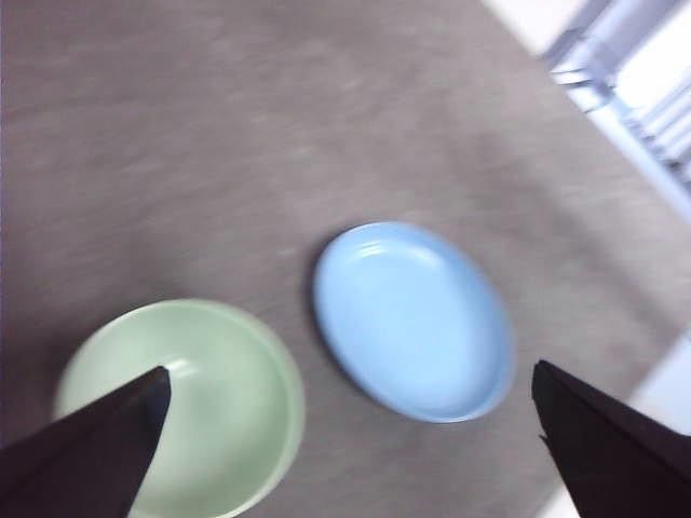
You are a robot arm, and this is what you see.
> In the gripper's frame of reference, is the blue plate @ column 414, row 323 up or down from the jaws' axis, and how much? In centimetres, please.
15.2 centimeters down
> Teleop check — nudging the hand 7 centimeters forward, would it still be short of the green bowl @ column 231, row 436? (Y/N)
Y
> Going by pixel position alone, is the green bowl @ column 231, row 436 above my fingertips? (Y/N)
N
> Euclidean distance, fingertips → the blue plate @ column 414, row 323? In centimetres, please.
about 35.4 centimeters
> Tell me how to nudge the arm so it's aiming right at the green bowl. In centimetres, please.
8.6 centimeters left, 16.4 centimeters down
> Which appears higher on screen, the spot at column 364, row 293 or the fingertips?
the spot at column 364, row 293
